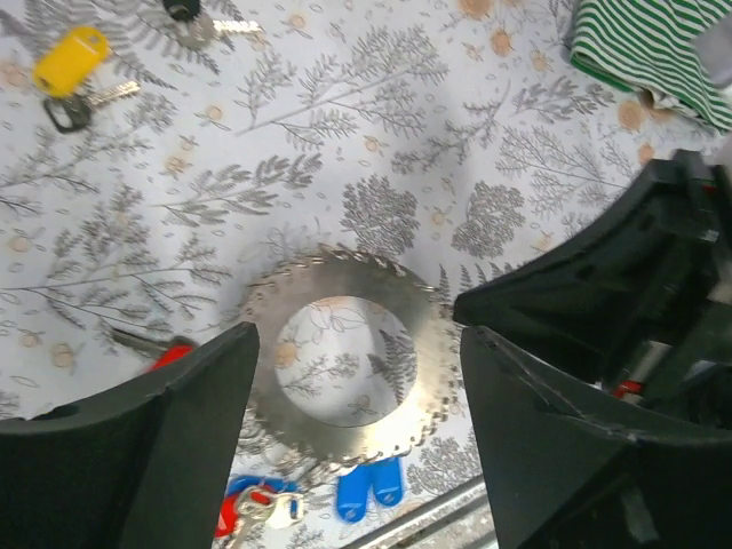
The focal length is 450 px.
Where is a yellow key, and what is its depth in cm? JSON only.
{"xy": [80, 52], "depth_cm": 25.6}
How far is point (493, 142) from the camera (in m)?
0.35
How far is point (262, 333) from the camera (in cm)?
27.0
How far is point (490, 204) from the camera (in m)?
0.35
